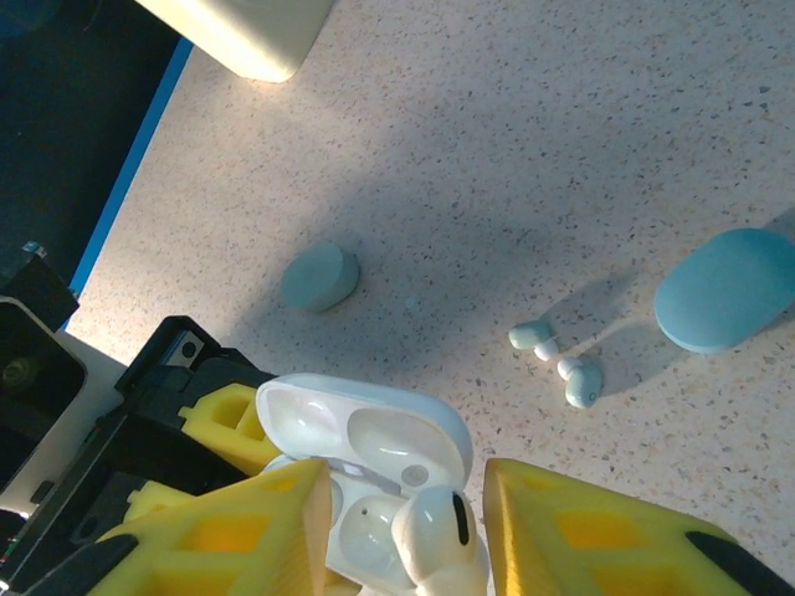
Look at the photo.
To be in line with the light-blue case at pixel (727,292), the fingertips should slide 137 mm to the right.
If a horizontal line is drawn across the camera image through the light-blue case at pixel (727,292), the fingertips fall below it.
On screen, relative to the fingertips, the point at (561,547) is lower.
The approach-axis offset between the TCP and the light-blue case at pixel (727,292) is 117 mm.
